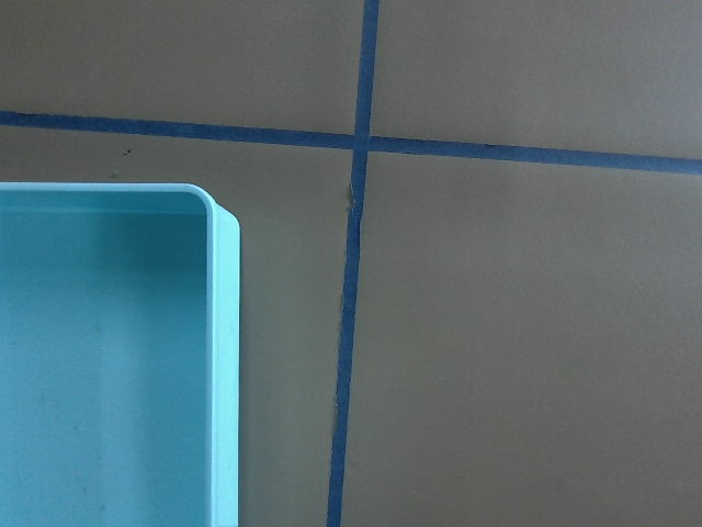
### What depth would a depth sensor at the camera report for point (81, 166)? Use cm.
35.4 centimeters

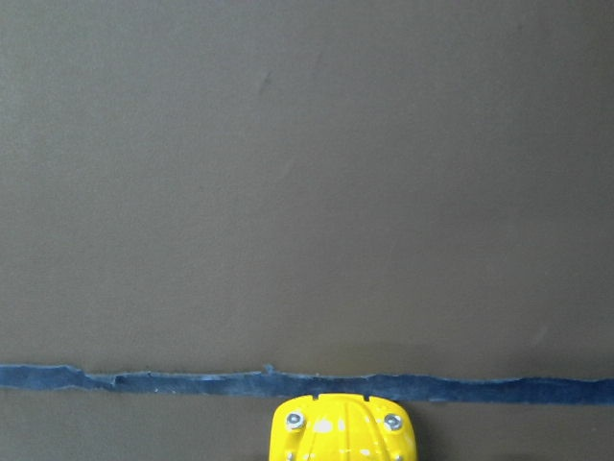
### What depth would a depth sensor at the camera report for point (345, 115)? Use cm.
16.1 centimeters

